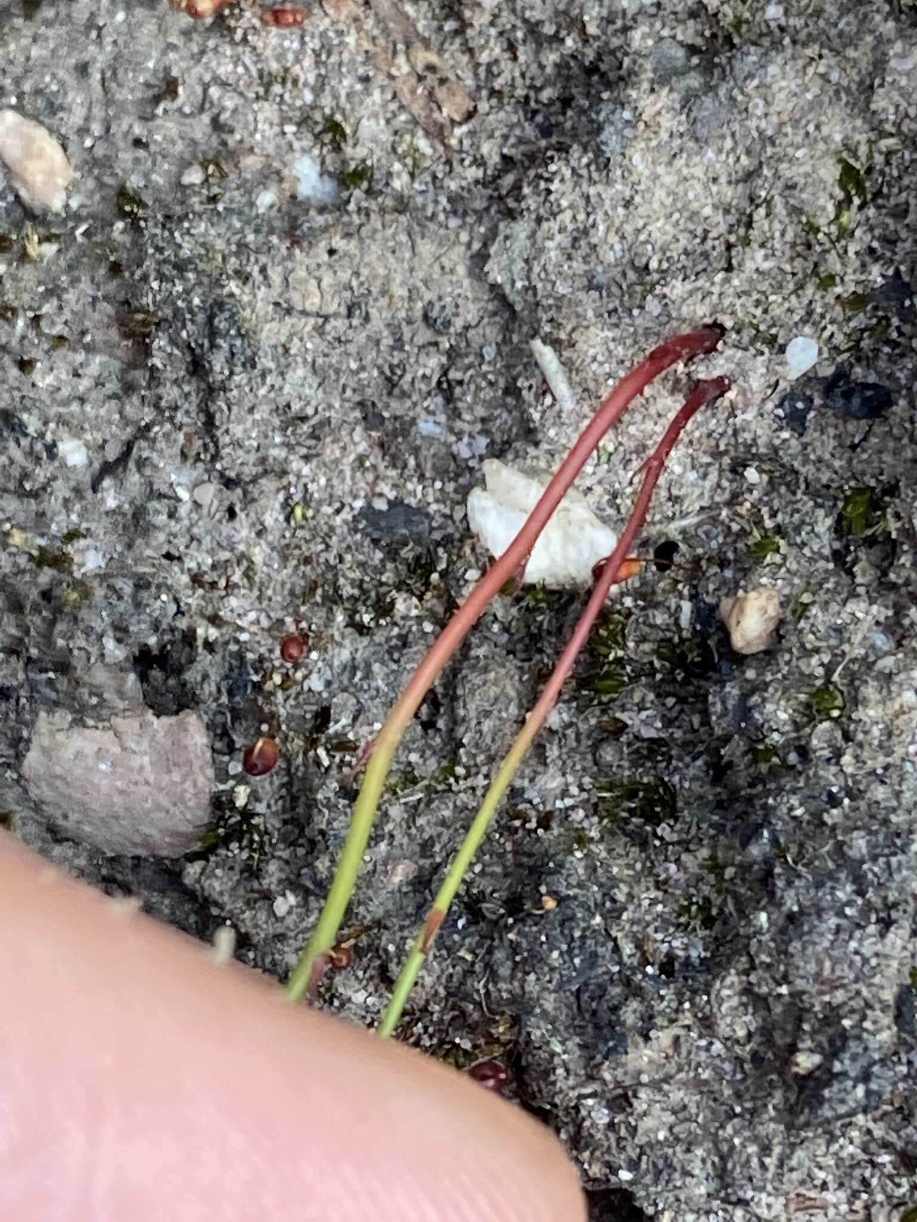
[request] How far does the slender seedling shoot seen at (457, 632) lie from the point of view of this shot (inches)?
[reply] 2.5in.
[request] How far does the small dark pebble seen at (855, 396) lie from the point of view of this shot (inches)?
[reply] 2.7in.
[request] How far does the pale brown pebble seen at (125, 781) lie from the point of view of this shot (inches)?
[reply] 2.8in.
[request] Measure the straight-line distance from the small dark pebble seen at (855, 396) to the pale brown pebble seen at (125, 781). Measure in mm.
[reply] 31mm.
